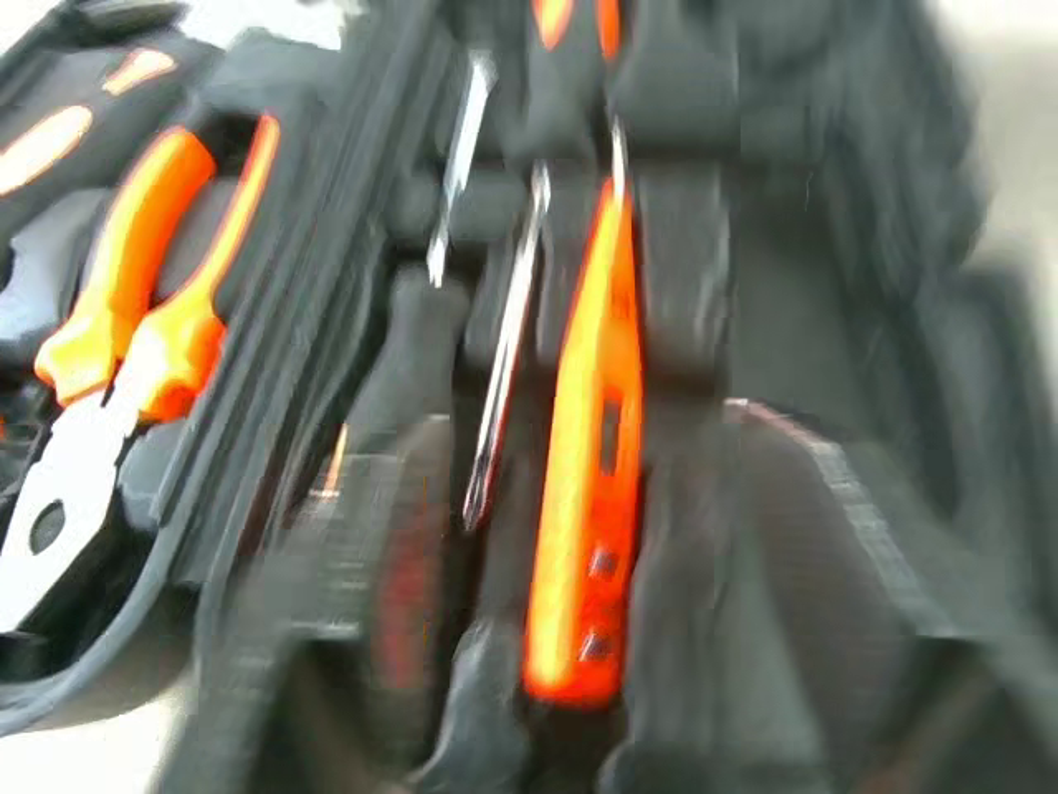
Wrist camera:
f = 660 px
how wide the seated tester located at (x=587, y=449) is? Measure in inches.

0.7 in

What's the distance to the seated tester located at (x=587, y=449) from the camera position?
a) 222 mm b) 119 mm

b

